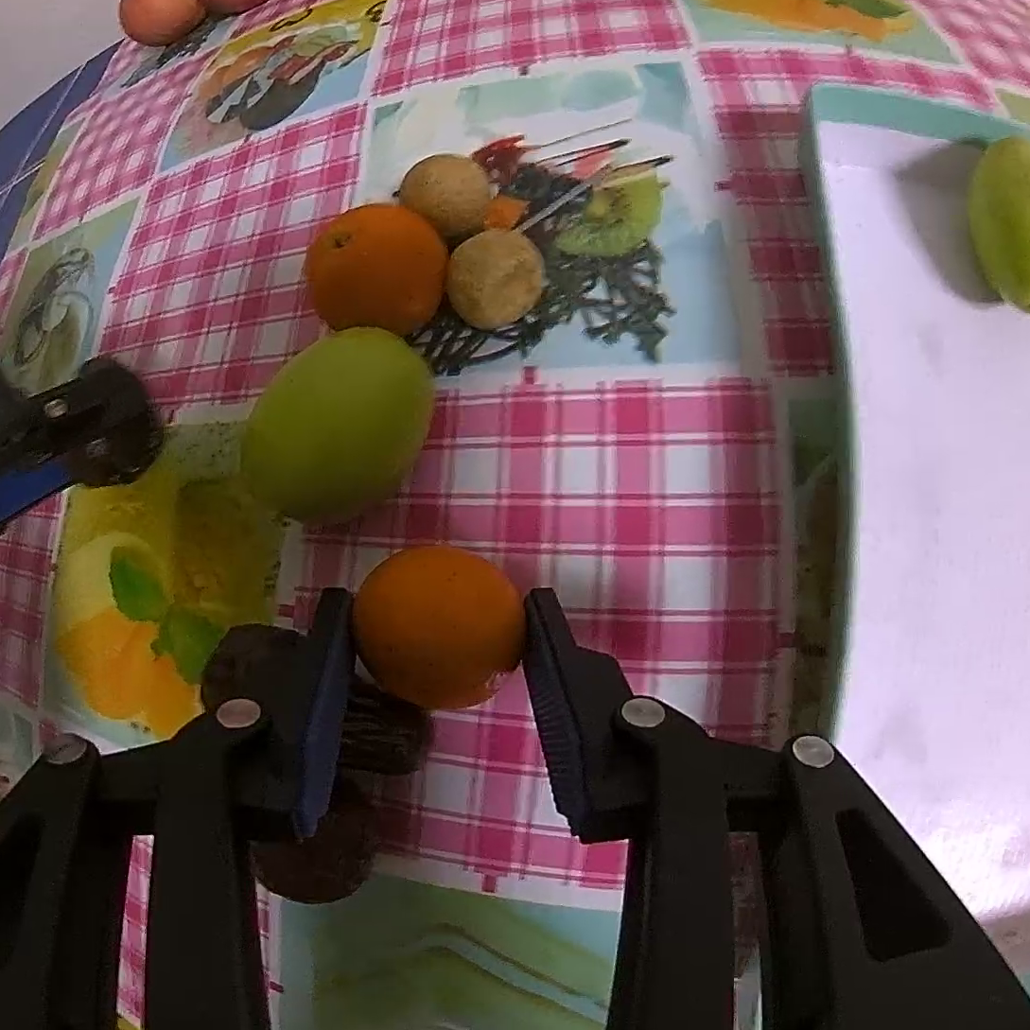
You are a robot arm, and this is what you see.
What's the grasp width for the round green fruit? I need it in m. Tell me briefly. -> The round green fruit is roughly 0.039 metres across.
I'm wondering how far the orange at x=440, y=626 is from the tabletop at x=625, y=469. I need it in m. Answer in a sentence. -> The vector from the tabletop to the orange has a length of 0.060 metres.
